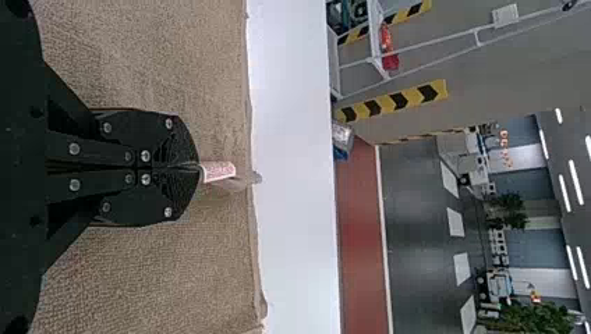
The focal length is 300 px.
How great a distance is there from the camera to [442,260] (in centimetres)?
486.9

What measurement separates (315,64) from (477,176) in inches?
354.59

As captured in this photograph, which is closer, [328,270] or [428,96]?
[328,270]

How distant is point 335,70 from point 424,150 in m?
3.32

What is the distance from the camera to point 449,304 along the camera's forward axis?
4796mm

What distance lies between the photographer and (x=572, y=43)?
5.091 ft

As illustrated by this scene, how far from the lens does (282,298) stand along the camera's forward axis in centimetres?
30.4

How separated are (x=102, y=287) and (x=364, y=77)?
7.299ft

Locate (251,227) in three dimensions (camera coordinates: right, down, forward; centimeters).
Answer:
(-4.3, 5.5, 26.9)

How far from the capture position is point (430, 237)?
4439 mm

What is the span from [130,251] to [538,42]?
7.034 ft

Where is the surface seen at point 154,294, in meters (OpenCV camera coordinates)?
(-0.093, 0.082, 0.191)

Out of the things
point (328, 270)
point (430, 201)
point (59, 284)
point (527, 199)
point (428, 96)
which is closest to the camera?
point (59, 284)

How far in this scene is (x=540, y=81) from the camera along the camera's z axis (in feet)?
5.87

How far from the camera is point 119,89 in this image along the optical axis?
19.3 centimetres

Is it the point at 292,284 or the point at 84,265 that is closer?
the point at 84,265

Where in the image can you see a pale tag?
(219,171)

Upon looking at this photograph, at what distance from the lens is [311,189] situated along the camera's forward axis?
375mm
